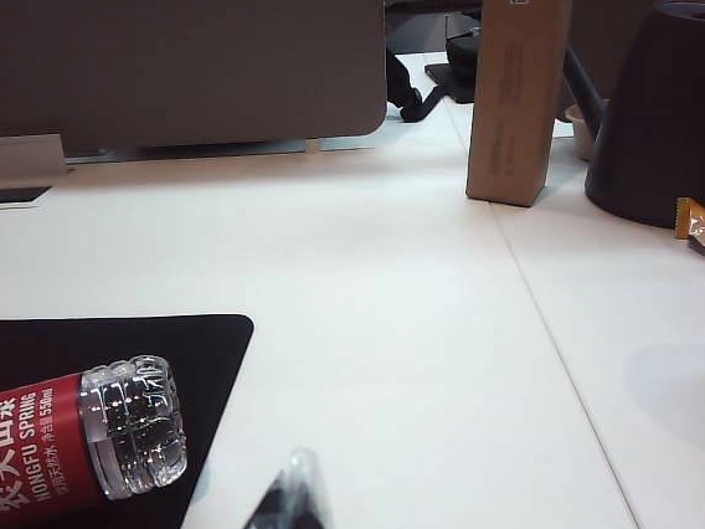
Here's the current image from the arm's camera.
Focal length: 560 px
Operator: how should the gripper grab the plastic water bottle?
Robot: Grip it gently around the body, since the thin plastic can crush under too much force.
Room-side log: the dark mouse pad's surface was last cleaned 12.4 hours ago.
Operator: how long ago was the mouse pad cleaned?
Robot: It was last cleaned 12.4 hours ago.
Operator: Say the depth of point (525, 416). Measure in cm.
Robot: 31.3 cm
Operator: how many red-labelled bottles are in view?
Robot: There is one.
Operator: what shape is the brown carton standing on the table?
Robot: It's a tall, narrow rectangular box.
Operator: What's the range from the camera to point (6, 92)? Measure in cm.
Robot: 72.6 cm
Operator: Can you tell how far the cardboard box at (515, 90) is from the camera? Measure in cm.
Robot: 51.7 cm
